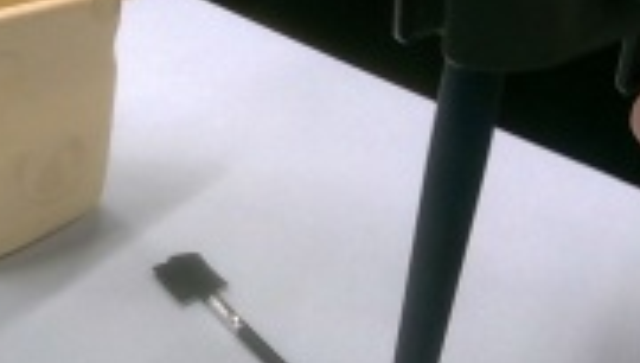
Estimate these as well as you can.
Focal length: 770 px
the spot at [328, 33] depth (centimeters): 102
the spot at [360, 215] minus the spot at [293, 325] depth (centimeters): 8
closer one (the spot at [30, 343], the spot at [357, 318]): spot at [30, 343]
the spot at [193, 336] camera distance (centimeters): 30
the spot at [37, 119] distance from viewpoint (centimeters): 28
